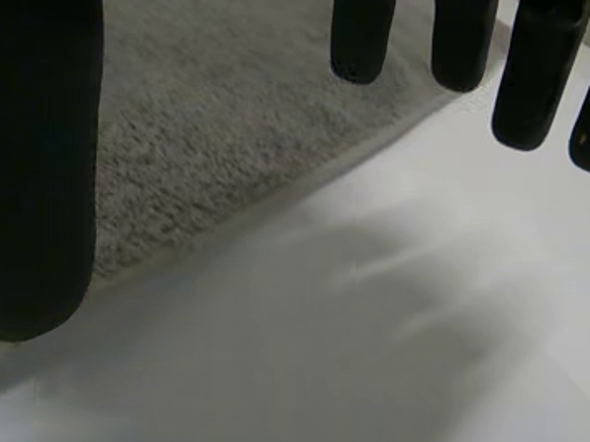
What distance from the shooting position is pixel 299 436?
15.0 centimetres

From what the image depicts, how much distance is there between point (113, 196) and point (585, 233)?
20.5 centimetres

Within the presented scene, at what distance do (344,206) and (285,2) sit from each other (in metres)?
0.163

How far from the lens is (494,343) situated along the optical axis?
0.654ft

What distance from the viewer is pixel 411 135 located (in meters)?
0.286

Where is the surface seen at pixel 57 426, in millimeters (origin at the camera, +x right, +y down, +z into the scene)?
(-48, 42, 135)

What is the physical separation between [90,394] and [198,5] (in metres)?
0.206

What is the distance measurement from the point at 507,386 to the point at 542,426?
0.015 meters

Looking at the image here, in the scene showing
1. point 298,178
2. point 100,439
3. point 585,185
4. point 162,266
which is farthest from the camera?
point 585,185

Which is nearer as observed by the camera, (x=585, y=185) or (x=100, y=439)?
(x=100, y=439)

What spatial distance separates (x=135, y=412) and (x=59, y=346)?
2.3 cm

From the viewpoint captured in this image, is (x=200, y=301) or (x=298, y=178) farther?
(x=298, y=178)

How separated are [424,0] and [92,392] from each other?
15.89 inches

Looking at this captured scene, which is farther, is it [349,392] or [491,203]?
[491,203]

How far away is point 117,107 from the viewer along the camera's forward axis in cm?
22.0

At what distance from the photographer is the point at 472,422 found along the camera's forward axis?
0.557 ft

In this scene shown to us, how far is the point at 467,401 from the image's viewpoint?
0.175 m

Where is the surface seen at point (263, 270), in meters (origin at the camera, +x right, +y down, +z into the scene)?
(-0.009, 0.014, 0.188)

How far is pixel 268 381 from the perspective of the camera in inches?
6.29

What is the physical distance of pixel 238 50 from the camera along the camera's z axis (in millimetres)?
281

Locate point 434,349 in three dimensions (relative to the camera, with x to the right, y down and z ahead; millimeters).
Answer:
(41, 38, 188)

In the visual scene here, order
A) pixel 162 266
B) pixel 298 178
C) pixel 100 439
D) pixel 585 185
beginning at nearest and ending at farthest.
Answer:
pixel 100 439
pixel 162 266
pixel 298 178
pixel 585 185

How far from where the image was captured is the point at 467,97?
1.156 feet
